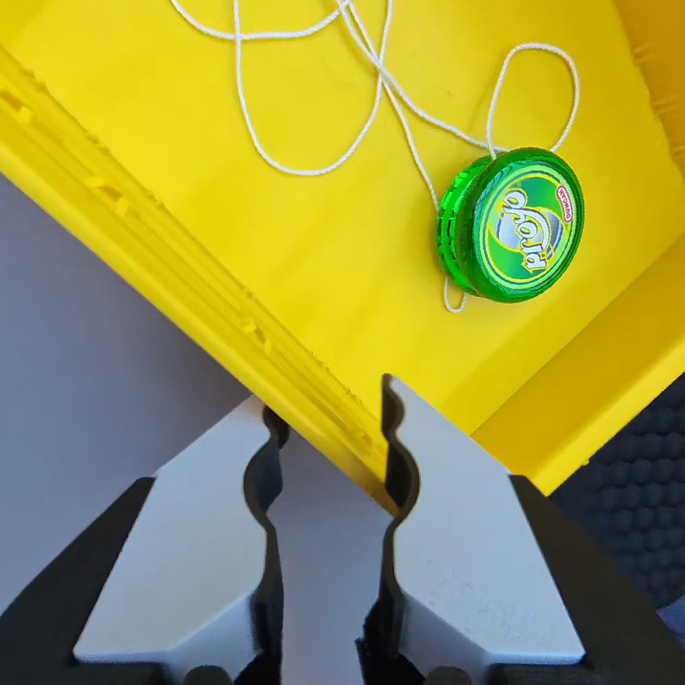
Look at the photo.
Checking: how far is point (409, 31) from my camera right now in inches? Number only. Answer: 7.7
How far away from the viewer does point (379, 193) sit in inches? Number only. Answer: 8.0
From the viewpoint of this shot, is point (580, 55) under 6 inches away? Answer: no
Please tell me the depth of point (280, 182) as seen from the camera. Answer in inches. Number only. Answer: 7.6
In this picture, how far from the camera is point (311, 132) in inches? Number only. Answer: 7.6
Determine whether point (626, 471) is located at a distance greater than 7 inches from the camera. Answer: yes
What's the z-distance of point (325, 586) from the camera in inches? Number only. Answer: 9.5
